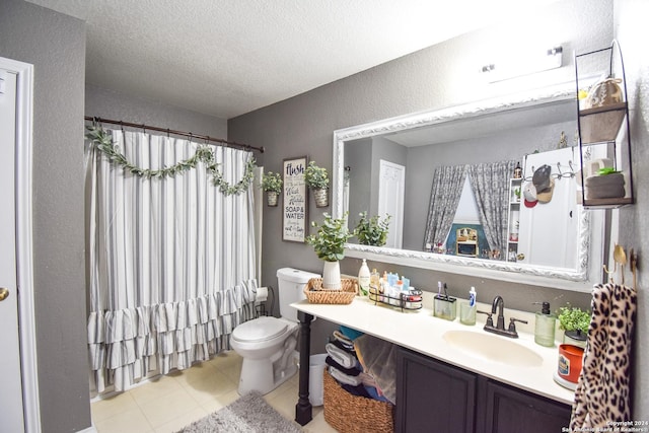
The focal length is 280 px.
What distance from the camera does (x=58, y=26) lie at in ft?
4.90

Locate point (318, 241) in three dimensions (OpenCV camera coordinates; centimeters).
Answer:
(-4, 17, 188)

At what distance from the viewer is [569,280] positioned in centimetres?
129

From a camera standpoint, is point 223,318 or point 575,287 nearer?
point 575,287

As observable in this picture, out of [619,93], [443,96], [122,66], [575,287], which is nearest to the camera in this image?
[619,93]

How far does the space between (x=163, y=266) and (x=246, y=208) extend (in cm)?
87

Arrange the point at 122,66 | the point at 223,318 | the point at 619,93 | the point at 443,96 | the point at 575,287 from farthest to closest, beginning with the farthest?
the point at 223,318 → the point at 122,66 → the point at 443,96 → the point at 575,287 → the point at 619,93

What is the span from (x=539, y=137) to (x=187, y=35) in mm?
2038

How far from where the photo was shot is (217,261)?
98.8 inches

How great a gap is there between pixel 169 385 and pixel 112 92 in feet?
8.33

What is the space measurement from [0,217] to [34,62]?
0.80 meters

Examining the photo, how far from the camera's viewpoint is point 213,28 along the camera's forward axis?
5.31 ft

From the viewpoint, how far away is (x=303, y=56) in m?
1.88

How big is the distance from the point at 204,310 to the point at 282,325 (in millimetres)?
710

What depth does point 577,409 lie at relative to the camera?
80 centimetres

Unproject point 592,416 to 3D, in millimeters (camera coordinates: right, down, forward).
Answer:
(716, 533, 744)

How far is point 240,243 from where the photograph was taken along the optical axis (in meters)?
2.66

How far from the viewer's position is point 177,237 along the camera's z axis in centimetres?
229

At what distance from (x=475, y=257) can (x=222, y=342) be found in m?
2.30

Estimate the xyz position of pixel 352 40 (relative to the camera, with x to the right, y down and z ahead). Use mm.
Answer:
(170, -1073, 1695)

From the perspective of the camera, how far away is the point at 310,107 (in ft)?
7.88

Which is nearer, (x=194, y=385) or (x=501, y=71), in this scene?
(x=501, y=71)

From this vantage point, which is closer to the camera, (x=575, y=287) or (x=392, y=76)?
(x=575, y=287)
